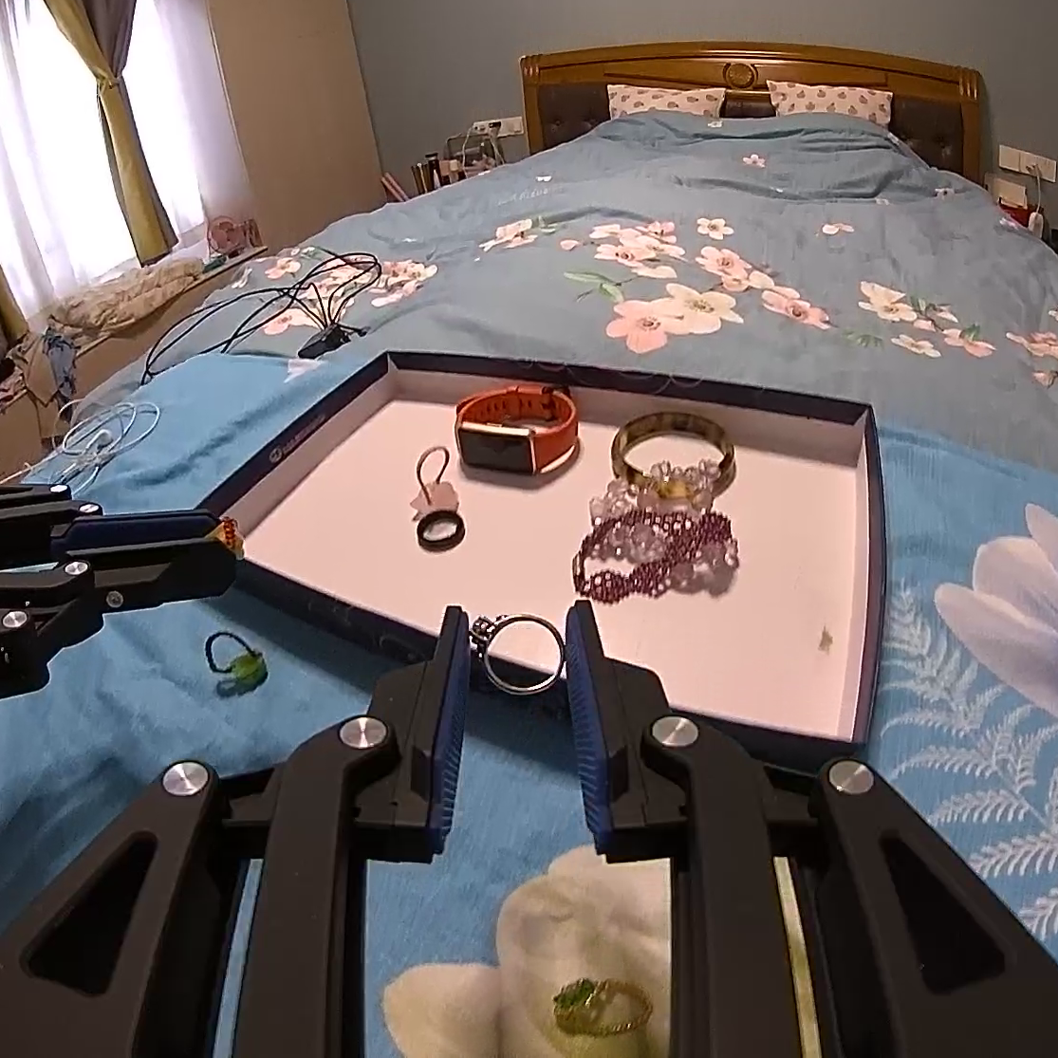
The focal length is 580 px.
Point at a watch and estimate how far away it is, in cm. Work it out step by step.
Location: (491, 443)
Edge pixels: (455, 430), (577, 430)
Size in pixels = 577 − 455 = 122 px
True size ≈ 6.1 cm
Distance from the camera = focal length × true size / size in pixels = 580 × 6.1 / 122 = 29.0 cm
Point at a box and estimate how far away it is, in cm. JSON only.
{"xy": [776, 657], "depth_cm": 19.0}
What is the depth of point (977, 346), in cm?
51.0
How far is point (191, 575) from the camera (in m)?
0.150
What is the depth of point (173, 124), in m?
1.961
